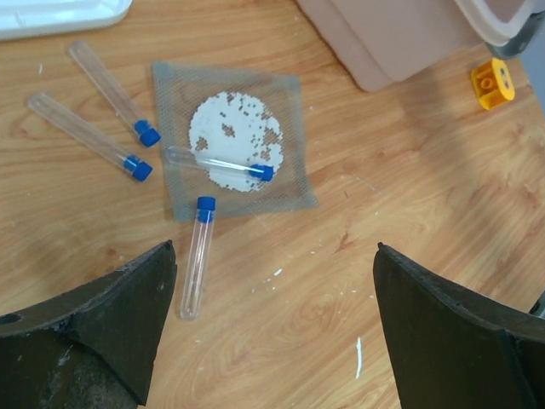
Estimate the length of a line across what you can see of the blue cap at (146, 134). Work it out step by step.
True size ≈ 1.9 cm
Opposite edges: (138, 122), (154, 144)
Size in the image = √((154 - 138)² + (144 - 122)²) = 27 px
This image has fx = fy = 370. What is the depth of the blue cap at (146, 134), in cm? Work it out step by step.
Depth = focal length · true size / size in the image = 370 · 1.9 / 27 = 26.0 cm
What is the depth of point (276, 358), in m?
0.280
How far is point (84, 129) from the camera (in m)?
0.242
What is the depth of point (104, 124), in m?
0.253
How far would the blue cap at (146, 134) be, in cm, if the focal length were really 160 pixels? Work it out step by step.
Depth = focal length · true size / size in the image = 160 · 1.9 / 27 = 11.3 cm
